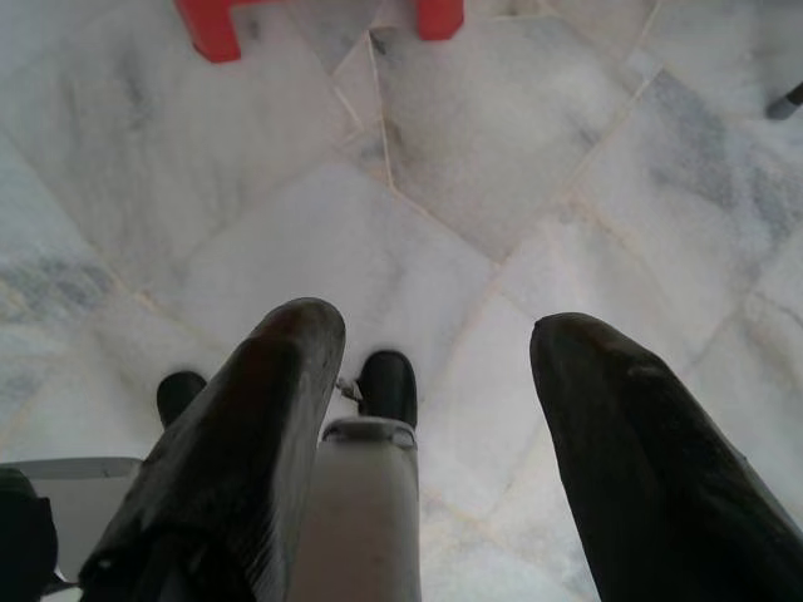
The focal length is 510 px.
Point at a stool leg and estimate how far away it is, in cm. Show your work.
Location: (213, 31)
Edges: (189, 32), (233, 26)
Size in the image = √((233 − 189)² + (32 − 26)²) = 44 px
Real size ≈ 5.4 cm
Distance from the camera = focal length × real size ÷ size in the image = 510 × 5.4 ÷ 44 = 62.6 cm
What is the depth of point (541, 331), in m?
0.105
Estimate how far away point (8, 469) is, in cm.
31.4
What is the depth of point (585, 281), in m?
0.659
